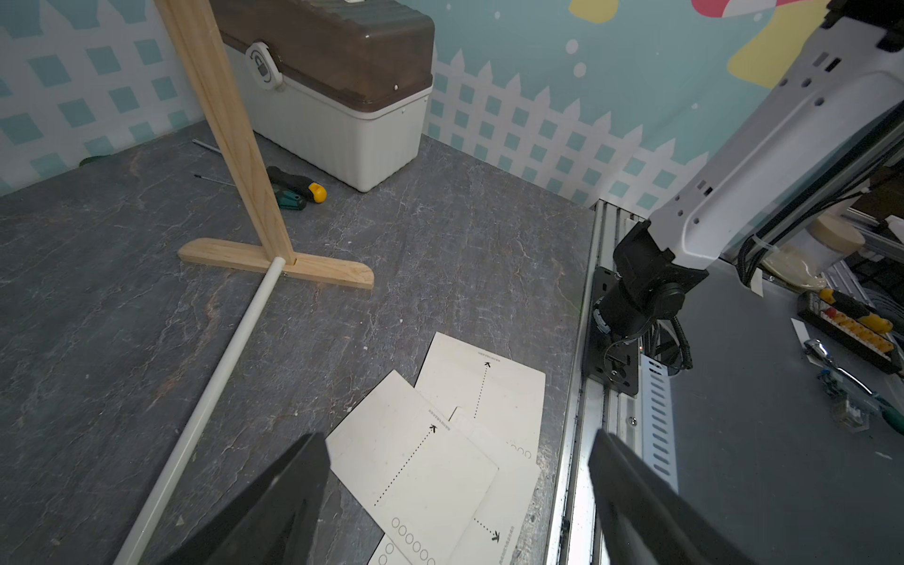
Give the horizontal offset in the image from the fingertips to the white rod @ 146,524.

Left 0.226 m.

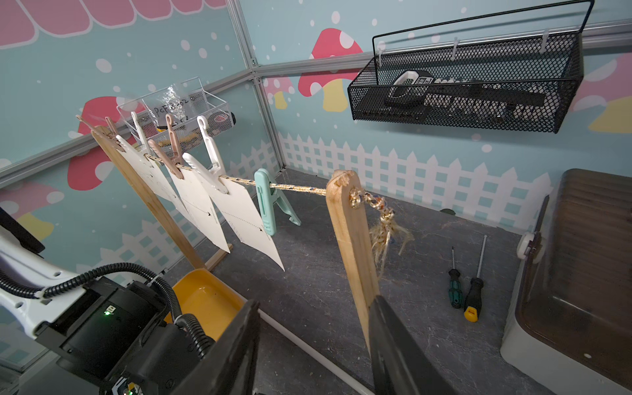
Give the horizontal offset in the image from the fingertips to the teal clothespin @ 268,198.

Left 0.038 m.

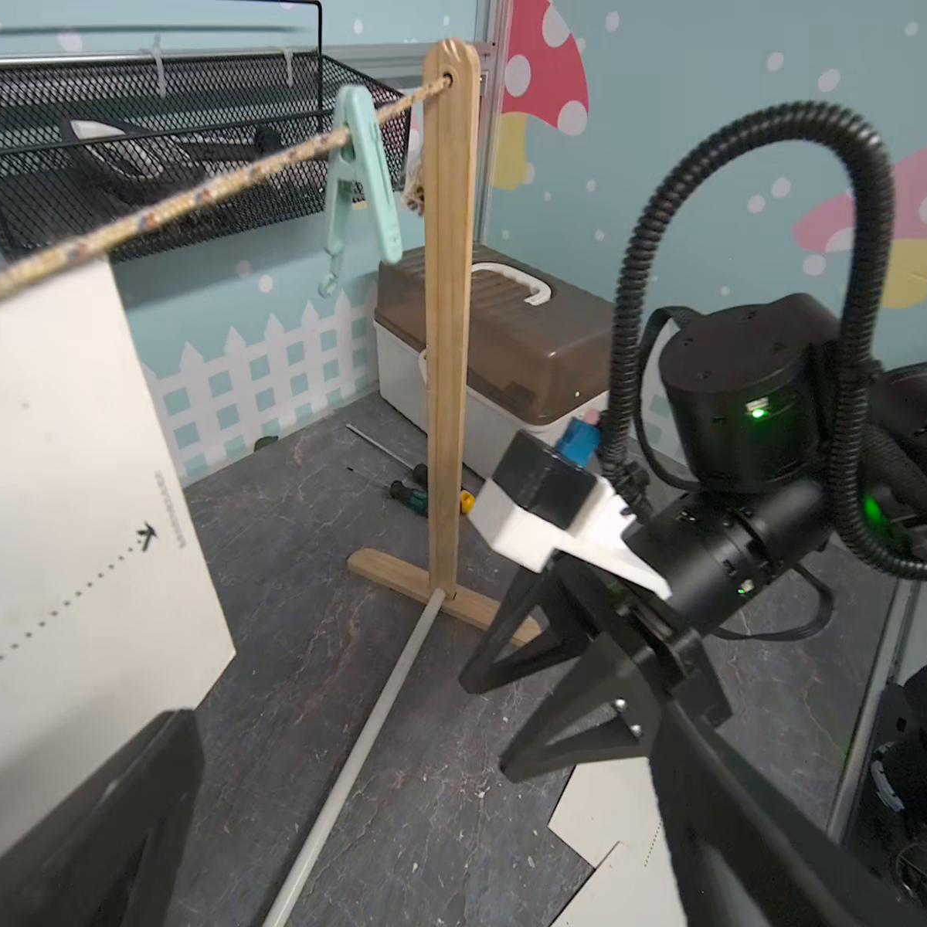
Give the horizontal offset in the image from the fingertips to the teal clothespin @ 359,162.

Left 0.023 m.

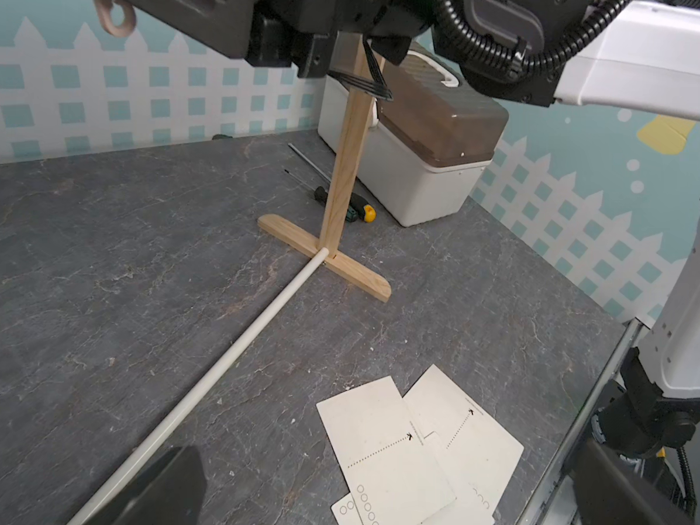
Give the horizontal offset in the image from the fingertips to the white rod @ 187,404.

Left 0.184 m.

